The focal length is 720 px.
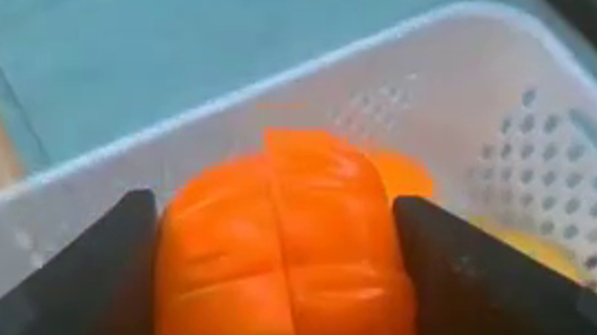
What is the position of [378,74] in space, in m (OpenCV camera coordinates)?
(0.025, -0.030, 0.231)

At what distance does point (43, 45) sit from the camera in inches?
12.17

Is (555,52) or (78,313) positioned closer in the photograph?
(78,313)

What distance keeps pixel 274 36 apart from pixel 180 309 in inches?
9.53

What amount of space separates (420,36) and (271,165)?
13.8 cm

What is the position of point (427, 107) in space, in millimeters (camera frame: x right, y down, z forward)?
(43, -21, 255)

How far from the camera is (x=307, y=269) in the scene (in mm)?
92

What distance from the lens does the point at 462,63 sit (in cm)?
24.2

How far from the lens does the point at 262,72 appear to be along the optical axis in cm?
31.2

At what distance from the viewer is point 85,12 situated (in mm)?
319

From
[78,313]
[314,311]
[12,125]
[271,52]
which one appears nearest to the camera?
[78,313]

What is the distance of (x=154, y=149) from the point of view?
8.07 inches

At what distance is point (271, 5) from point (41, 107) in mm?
113

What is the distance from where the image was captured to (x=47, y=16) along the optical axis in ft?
1.035

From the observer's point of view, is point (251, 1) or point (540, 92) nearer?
point (540, 92)

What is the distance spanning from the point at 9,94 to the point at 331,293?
0.819 ft

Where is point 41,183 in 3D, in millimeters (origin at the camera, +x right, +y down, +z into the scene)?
(-71, 4, 193)

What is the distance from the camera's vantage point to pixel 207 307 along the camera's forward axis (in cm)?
9.0

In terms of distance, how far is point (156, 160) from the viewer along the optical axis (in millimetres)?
209

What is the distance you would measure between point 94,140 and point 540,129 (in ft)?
0.554

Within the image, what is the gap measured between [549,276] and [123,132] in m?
0.237

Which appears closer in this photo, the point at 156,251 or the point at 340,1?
the point at 156,251

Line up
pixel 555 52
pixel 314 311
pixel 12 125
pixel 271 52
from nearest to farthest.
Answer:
1. pixel 314 311
2. pixel 555 52
3. pixel 12 125
4. pixel 271 52
